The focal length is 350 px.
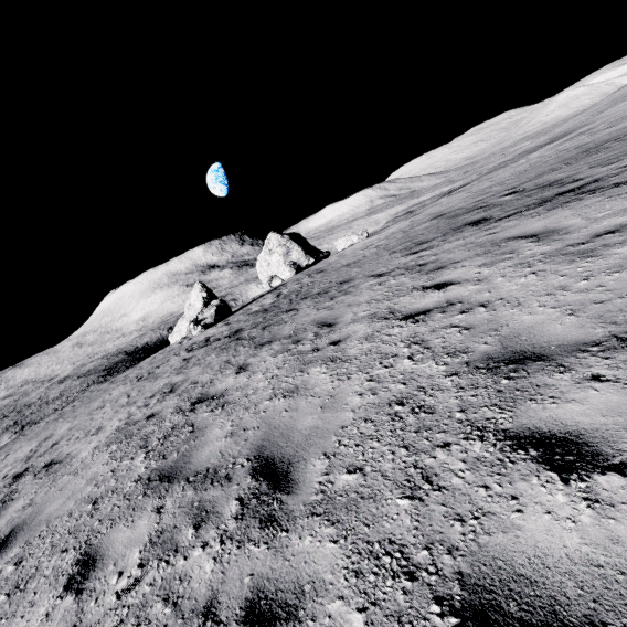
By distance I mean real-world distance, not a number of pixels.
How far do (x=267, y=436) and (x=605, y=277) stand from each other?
4.07m

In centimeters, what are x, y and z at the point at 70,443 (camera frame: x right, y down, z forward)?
(-590, 315, 865)

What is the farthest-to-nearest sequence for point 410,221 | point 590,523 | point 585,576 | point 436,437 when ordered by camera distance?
point 410,221, point 436,437, point 590,523, point 585,576

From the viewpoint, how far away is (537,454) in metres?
2.20

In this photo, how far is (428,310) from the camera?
5224 mm

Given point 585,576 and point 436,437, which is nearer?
point 585,576

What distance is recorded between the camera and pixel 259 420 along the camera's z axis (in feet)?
15.0

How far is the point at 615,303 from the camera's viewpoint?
3.23 metres

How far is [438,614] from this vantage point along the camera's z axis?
5.45 feet

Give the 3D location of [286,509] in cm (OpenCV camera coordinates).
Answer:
(-21, 156, 281)

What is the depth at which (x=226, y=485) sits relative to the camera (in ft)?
11.6

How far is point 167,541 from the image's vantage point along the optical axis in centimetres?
313

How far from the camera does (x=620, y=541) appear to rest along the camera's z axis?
1.59 m

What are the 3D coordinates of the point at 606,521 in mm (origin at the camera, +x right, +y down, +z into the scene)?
(1419, 1008, 1684)

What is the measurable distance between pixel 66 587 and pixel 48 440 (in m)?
9.57

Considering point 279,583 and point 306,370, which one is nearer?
point 279,583

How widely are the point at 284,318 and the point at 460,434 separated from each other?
7.86 meters

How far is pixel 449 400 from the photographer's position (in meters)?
3.09

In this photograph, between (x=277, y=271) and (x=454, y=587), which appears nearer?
(x=454, y=587)

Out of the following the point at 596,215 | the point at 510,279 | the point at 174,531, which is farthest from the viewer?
the point at 596,215

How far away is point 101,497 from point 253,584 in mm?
3374

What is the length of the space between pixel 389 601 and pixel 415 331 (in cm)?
335

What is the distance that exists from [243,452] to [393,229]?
19.7 m
